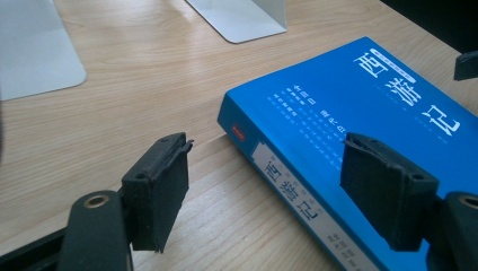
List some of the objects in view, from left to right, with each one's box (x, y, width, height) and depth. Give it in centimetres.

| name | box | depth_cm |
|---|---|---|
| white metal bookend | [0, 0, 87, 100] | 17.6 |
| white metal bookend | [186, 0, 100, 43] | 27.3 |
| blue book | [218, 37, 260, 234] | 13.8 |

